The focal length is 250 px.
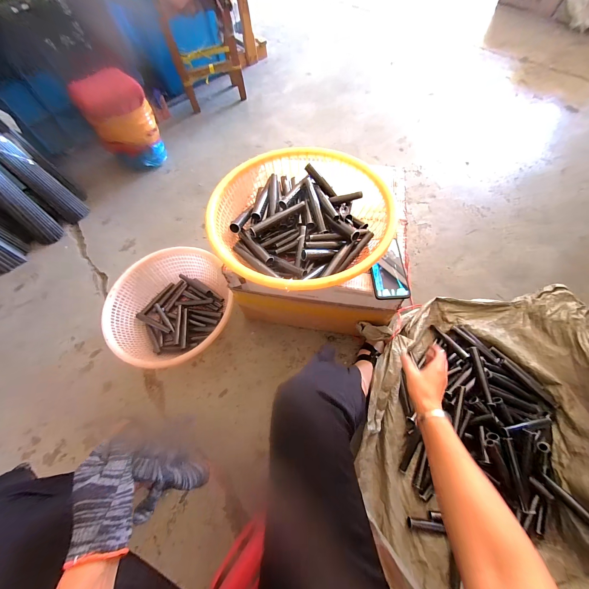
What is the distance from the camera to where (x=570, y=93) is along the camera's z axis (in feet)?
4.44

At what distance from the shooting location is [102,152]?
48.22 inches

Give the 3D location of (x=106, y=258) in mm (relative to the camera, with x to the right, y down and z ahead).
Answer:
(-774, -148, 1049)

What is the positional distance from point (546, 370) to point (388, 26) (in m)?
2.52

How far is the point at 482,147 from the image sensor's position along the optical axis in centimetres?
120.7

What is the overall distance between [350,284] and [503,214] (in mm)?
869

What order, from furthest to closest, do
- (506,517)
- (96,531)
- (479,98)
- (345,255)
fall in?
1. (479,98)
2. (345,255)
3. (506,517)
4. (96,531)

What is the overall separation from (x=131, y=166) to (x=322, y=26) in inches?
71.31

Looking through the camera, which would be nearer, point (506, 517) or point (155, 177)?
point (506, 517)

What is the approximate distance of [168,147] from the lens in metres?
1.33

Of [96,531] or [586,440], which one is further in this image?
[586,440]

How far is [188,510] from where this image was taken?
658 mm

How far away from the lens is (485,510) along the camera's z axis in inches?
12.18

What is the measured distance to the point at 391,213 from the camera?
532 mm

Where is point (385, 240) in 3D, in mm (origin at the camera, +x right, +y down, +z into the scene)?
(180, -106, 502)

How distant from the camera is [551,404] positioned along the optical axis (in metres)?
0.68

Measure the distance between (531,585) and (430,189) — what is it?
1184 millimetres

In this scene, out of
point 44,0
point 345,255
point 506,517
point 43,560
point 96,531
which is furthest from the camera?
point 44,0

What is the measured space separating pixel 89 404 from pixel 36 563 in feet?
1.85

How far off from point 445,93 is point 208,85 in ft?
4.38

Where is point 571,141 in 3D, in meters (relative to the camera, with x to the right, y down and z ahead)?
(1.371, -0.754, 1.259)

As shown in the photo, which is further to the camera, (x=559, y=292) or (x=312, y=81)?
(x=312, y=81)

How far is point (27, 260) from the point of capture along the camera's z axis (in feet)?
3.39
